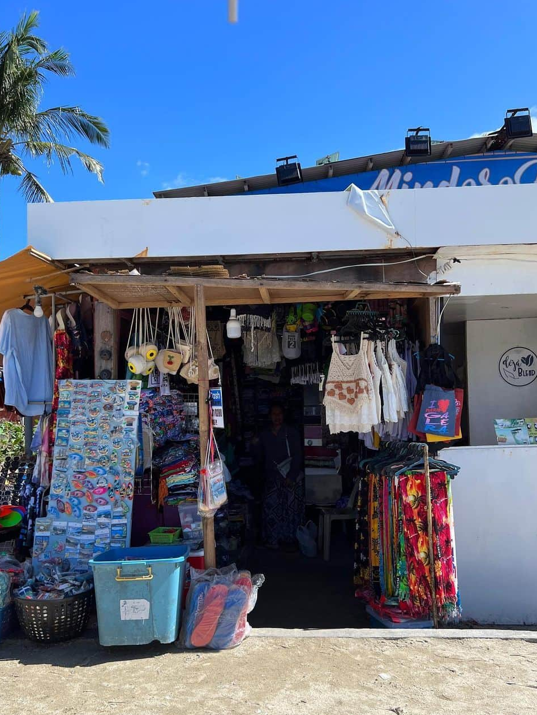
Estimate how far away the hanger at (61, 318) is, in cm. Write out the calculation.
Opposite edges: (59, 309), (62, 331)
Actual size ≈ 22.8 cm
Size in pixels = √((62 − 59)² + (331 − 309)²) = 22 px
Focal length ≈ 570 px
Depth = focal length × actual size / size in pixels = 570 × 22.8 / 22 = 590.7 cm
